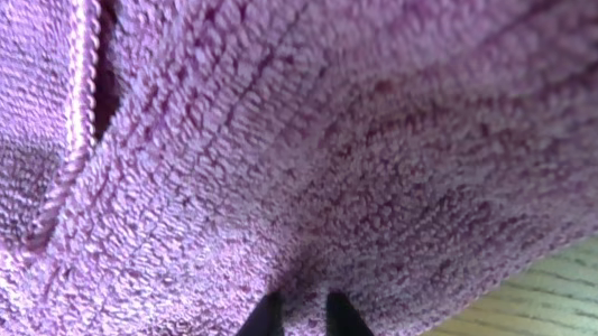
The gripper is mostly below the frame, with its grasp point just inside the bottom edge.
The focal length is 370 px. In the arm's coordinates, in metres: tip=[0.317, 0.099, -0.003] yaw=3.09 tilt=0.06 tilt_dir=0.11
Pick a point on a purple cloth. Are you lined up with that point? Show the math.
Purple cloth: at (374, 139)
Going straight down, the gripper lands at: (299, 310)
Error right in the picture ≈ 0.014 m
Error up in the picture ≈ 0.050 m
Picture right, in the arm's axes = (cos(yaw), sin(yaw)) = (cos(3.09), sin(3.09)) = (-0.999, 0.052)
Picture up, in the arm's axes = (-sin(yaw), cos(yaw)) = (-0.052, -0.999)
Move = error right × picture right + error up × picture up = 0.014 × (-0.999, 0.052) + 0.050 × (-0.052, -0.999) = (-0.017, -0.049) m
Target = tip + move = (0.317, 0.099) + (-0.017, -0.049) = (0.300, 0.050) m
Length of the move = √((-0.017)² + (-0.049)²) = 0.052 m
Lined up (within 0.02 m)? 0.052 ≥ 0.02, so no
